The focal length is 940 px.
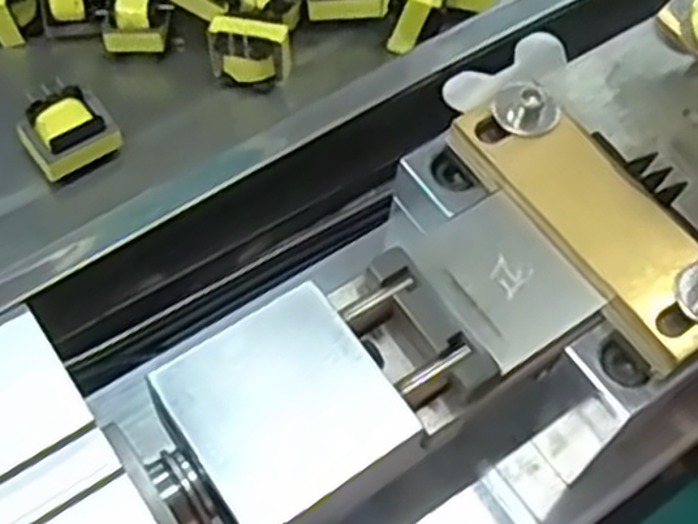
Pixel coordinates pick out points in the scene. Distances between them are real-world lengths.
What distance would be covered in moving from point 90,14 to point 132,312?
99mm

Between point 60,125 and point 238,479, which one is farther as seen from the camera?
point 60,125

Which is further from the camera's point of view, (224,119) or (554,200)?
(224,119)

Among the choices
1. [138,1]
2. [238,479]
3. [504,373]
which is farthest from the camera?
[138,1]

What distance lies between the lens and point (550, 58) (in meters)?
0.280

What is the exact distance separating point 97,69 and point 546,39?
150mm

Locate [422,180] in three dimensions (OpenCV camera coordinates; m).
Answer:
(0.018, -0.020, 0.228)

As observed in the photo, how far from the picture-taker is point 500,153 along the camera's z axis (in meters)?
0.223

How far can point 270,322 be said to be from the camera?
19.4 centimetres

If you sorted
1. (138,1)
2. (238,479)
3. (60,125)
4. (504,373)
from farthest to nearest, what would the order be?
(138,1) → (60,125) → (504,373) → (238,479)

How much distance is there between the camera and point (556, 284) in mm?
212

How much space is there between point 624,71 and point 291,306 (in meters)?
0.129

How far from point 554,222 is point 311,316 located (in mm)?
61

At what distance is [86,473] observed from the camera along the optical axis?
15.7 cm

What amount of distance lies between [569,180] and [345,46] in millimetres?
131

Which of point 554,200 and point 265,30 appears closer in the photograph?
point 554,200

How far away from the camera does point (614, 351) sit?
0.210 m

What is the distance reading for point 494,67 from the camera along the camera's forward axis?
0.919ft

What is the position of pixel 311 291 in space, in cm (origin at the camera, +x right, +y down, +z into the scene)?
(-0.8, 0.6, 19.7)

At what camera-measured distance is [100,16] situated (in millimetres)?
305

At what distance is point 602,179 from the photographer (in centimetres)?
22.1

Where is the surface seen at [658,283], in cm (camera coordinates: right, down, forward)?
(6.7, 0.5, 20.7)

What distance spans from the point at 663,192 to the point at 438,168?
54mm
